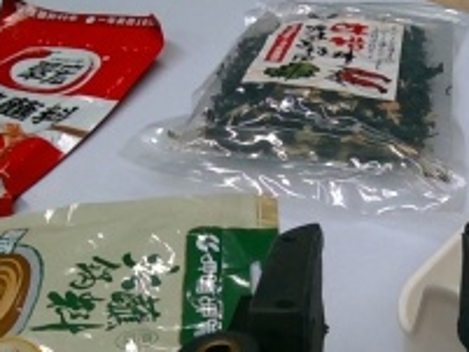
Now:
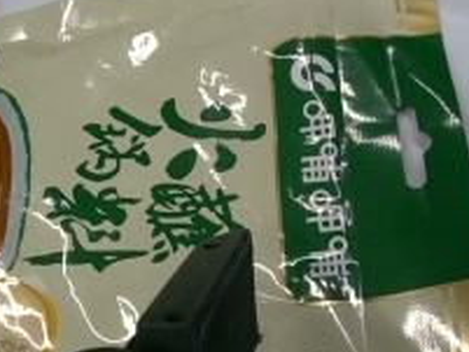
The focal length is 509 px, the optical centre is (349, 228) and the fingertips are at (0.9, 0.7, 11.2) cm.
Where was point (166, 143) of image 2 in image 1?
[123, 272]
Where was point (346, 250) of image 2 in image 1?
[216, 325]
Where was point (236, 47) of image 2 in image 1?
[168, 230]
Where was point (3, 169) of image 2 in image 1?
[24, 284]
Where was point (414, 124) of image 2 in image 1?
[258, 268]
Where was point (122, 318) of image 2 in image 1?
out of view
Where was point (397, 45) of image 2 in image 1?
[254, 232]
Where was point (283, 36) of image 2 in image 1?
[194, 225]
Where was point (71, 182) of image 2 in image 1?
[65, 289]
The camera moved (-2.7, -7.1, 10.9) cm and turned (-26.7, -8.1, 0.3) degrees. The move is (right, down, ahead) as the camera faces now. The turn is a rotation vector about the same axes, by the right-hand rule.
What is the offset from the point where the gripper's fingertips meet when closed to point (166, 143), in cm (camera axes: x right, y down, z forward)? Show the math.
In image 1: (123, 272)
Lens distortion: small
Without the rotation = (123, 272) rotated by (26.7, 8.1, -0.3) degrees = (193, 30)
Shift in y = 30 - 143 = -113 px
Pixels from centre = 30 - 228 = -198 px
Depth = (focal length * move down - pixels from centre * move ahead) / shift = (509 * (-7.1) - (-198) * 10.9) / (-113) = (-3613.9 - (-2158.2)) / (-113) = -1455.7 / (-113) = 12.9 cm
Right of the camera = (x - centre x) * depth / focal length = (166 - 349) * 12.9 / 509 = -4.6 cm
Down from the camera = (y - centre y) * depth / focal length = (143 - 228) * 12.9 / 509 = -2.2 cm
Offset = (right, down, depth) - fingertips = (-4.6, -2.2, 12.9) - (0.9, 0.7, 11.2) = (-5.5, -2.9, 1.7) cm
Between the fingers? no
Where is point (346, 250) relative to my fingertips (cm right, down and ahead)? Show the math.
In image 1: (216, 325)
Lens distortion: small
Without the rotation = (216, 325) rotated by (26.7, 8.1, -0.3) degrees = (290, 84)
Shift in y = 84 - 250 = -166 px
Pixels from centre = 84 - 228 = -144 px
Depth = (focal length * move down - pixels from centre * move ahead) / shift = (509 * (-7.1) - (-144) * 10.9) / (-166) = (-3613.9 - (-1569.6)) / (-166) = -2044.3 / (-166) = 12.3 cm
Right of the camera = (x - centre x) * depth / focal length = (346 - 349) * 12.3 / 509 = -0.1 cm
Down from the camera = (y - centre y) * depth / focal length = (250 - 228) * 12.3 / 509 = 0.5 cm
Offset = (right, down, depth) - fingertips = (-0.1, 0.5, 12.3) - (0.9, 0.7, 11.2) = (-1.0, -0.2, 1.1) cm
Between the fingers? maybe
